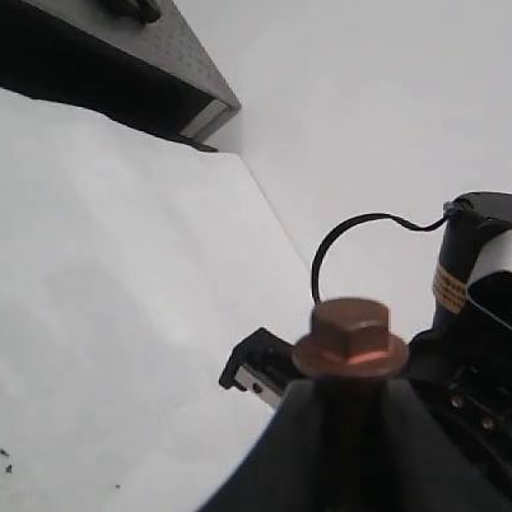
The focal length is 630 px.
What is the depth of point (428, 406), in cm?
22.0
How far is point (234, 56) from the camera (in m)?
0.93
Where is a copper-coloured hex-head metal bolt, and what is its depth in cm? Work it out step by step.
Position in the image: (349, 344)
Edge pixels: (305, 337), (400, 339)
Size in the image = sqrt((400 - 305)**2 + (339 - 337)**2) = 95 px
Actual size ~ 1.6 cm
Depth = focal length * actual size / size in the image = 630 * 1.6 / 95 = 10.6 cm
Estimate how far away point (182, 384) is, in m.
0.47
